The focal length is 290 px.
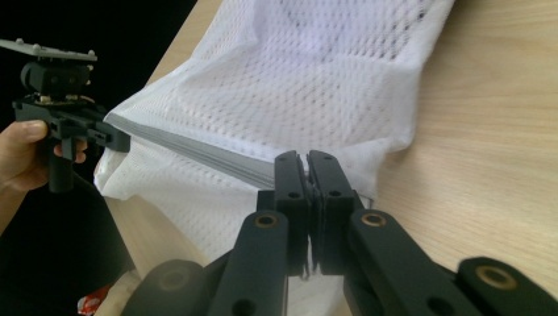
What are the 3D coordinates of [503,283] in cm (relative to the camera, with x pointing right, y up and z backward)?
(4.1, -2.3, -5.2)

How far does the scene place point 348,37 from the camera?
0.18 m

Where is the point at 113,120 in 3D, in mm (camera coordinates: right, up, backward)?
(-157, 35, -271)

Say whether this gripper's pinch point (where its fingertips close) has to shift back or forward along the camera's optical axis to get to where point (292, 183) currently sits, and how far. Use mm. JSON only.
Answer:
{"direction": "back", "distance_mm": 27}

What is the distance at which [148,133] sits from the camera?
9.13 inches

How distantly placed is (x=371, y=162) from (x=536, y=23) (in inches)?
4.11

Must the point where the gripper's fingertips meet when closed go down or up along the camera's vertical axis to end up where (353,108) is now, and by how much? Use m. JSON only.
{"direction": "up", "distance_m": 0.035}

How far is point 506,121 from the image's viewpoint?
0.428 ft

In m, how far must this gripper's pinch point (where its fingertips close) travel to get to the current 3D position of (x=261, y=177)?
0.04

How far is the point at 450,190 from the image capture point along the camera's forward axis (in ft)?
0.44

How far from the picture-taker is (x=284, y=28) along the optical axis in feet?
0.72

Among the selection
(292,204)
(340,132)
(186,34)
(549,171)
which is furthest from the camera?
(186,34)

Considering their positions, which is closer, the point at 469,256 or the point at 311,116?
the point at 469,256

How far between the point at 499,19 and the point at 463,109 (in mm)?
56

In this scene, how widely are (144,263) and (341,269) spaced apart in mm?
264

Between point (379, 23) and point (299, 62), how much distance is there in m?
0.06

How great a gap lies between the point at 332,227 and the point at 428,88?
0.408ft

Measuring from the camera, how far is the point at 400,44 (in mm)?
154

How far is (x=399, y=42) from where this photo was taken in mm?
154

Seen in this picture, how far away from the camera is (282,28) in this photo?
8.77 inches

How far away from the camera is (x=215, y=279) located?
0.199 ft

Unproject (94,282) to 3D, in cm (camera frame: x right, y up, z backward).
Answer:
(-80.0, -54.1, -123.1)

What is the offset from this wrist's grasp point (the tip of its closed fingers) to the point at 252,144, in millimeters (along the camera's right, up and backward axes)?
(-24, 14, -52)

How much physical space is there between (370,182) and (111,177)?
0.23 metres

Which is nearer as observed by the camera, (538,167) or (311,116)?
(538,167)

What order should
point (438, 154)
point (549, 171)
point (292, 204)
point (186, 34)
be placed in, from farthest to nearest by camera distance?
point (186, 34) → point (438, 154) → point (549, 171) → point (292, 204)
